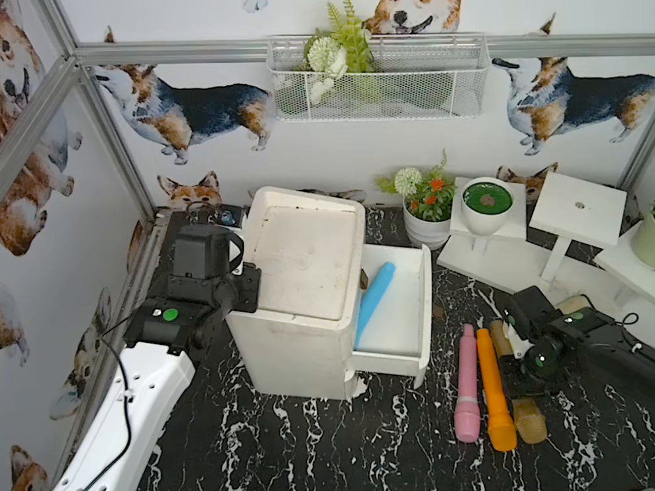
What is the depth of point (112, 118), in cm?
105.5
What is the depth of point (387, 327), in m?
0.924
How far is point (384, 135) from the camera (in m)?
1.117
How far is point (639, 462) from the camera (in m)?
0.849
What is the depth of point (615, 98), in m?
1.061
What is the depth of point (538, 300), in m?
0.733
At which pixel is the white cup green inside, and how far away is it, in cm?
(486, 203), 92.5 cm
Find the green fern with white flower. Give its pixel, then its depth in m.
(328, 61), 0.835 m
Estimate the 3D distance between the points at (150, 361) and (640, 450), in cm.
82.0
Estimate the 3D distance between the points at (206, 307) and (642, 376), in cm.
48.9
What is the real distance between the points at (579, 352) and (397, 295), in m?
0.424
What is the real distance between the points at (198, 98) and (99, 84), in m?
0.191
